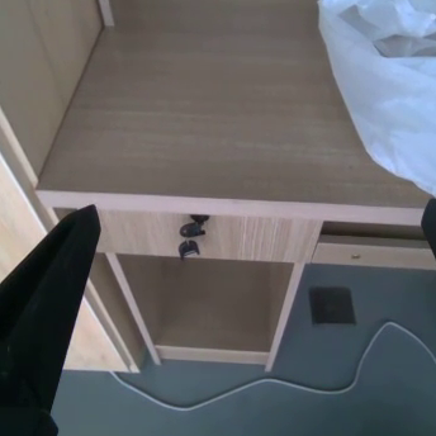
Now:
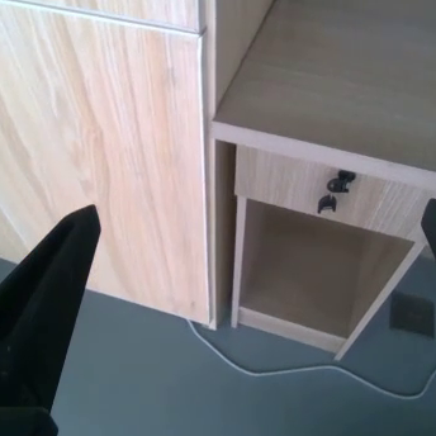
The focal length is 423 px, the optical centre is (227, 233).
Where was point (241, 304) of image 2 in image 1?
[156, 343]
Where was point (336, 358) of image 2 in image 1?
[266, 369]
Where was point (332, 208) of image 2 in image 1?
[196, 251]
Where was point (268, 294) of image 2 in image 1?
[182, 326]
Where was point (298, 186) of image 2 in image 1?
[157, 235]
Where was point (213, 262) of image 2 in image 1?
[105, 317]
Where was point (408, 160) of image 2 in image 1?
[252, 193]
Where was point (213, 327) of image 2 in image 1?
[136, 370]
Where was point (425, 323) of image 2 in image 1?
[342, 312]
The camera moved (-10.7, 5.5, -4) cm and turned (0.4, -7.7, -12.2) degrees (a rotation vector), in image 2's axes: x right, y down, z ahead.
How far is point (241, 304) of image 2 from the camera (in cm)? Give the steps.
Match in image 1: (156, 343)
Lens distortion: small
Corrected for the turn = (156, 343) rotated by (-0.4, 7.7, 12.2) degrees = (191, 333)
Shift in x = 191 - 241 = -50 px
Pixels from centre = 191 - 227 = -36 px
Depth = (focal length * move right - pixels from centre * move ahead) / shift = (423 * (-10.7) - (-36) * (-4)) / (-50) = (-4526.1 - 144) / (-50) = -4670.1 / (-50) = 93.4 cm
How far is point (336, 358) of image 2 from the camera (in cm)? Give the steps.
Match in image 1: (266, 369)
Lens distortion: small
Corrected for the turn = (266, 369) rotated by (-0.4, 7.7, 12.2) degrees = (293, 386)
Shift in x = 293 - 336 = -43 px
Pixels from centre = 293 - 227 = 66 px
Depth = (focal length * move right - pixels from centre * move ahead) / shift = (423 * (-10.7) - 66 * (-4)) / (-43) = (-4526.1 - (-264)) / (-43) = -4262.1 / (-43) = 99.1 cm
